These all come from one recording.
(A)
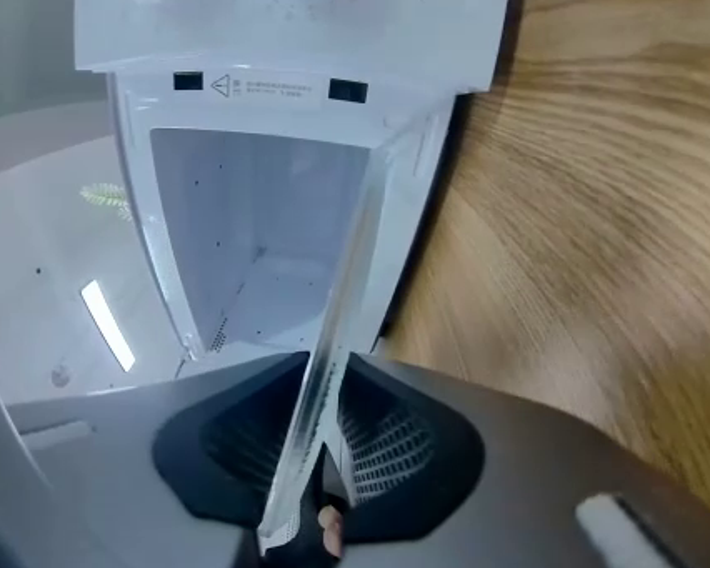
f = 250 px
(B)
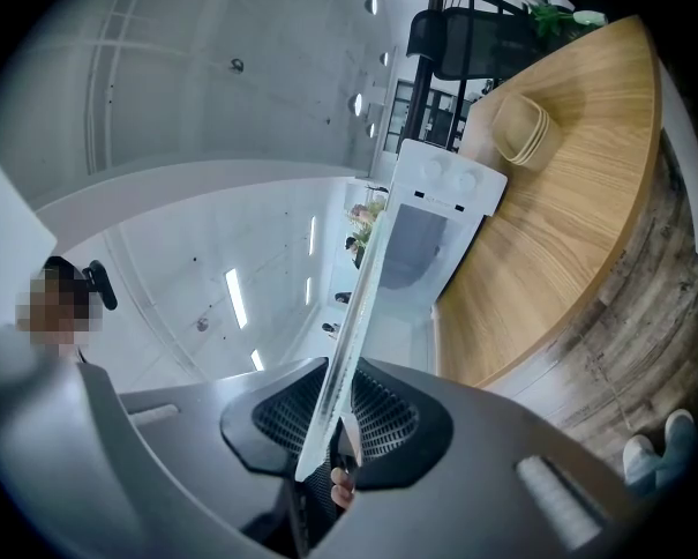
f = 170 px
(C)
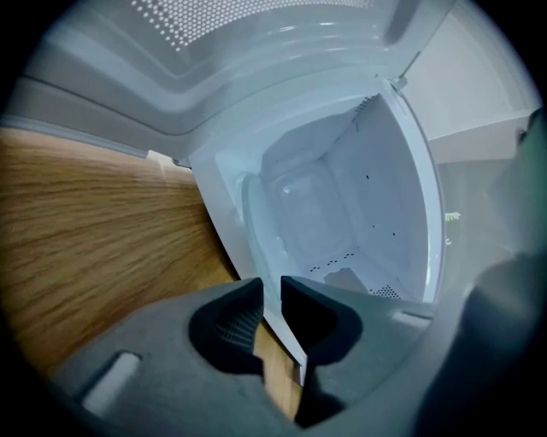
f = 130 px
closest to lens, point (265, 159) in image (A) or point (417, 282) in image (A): point (417, 282) in image (A)
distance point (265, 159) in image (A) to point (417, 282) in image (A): 31 cm
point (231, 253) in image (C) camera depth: 11 cm
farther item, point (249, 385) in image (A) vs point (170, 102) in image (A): point (170, 102) in image (A)
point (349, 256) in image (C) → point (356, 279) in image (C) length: 9 cm
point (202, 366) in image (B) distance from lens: 265 cm
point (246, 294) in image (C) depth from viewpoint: 8 cm
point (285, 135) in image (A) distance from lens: 13 cm
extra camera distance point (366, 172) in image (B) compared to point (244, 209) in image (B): 228 cm
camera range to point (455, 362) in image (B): 34 cm
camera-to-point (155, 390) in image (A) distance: 6 cm
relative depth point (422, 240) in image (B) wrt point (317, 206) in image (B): -400 cm
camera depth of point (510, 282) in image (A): 11 cm
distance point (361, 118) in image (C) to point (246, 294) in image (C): 22 cm
